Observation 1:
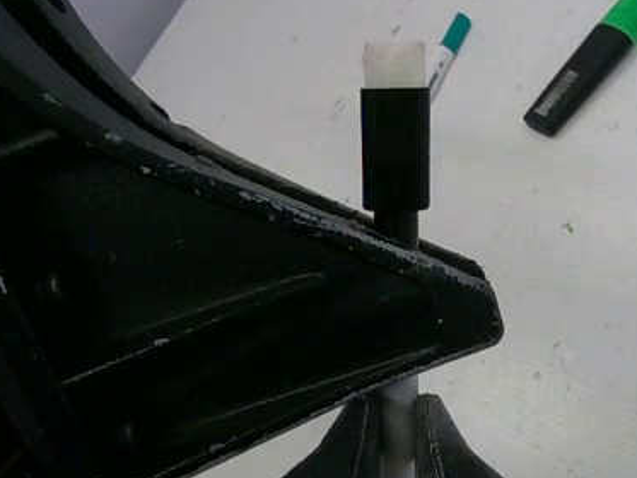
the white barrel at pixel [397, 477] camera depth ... 0.14 metres
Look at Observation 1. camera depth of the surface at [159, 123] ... 0.14 metres
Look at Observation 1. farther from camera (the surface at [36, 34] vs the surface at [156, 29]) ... the surface at [156, 29]
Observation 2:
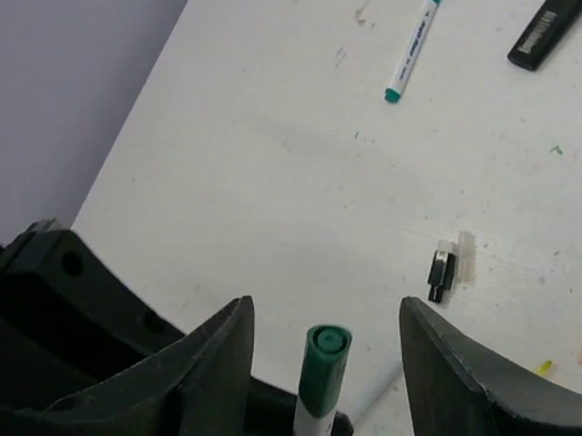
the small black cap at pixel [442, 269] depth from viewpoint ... 0.32 metres
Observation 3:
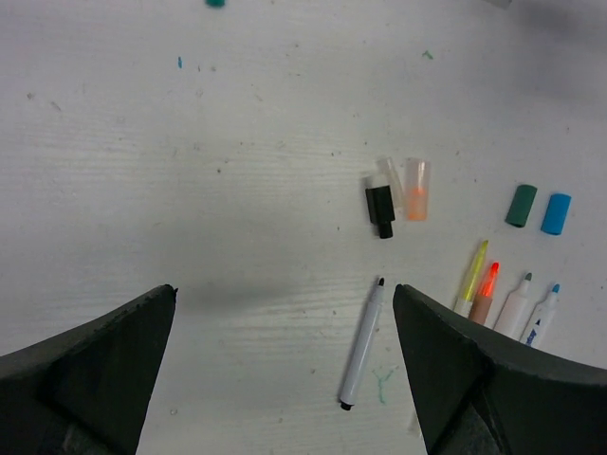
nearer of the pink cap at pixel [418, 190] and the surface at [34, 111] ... the surface at [34, 111]
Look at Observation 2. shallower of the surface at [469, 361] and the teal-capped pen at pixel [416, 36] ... the surface at [469, 361]
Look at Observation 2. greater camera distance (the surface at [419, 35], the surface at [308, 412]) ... the surface at [419, 35]
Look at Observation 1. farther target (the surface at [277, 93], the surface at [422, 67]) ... the surface at [277, 93]
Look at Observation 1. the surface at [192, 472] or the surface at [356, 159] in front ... the surface at [192, 472]
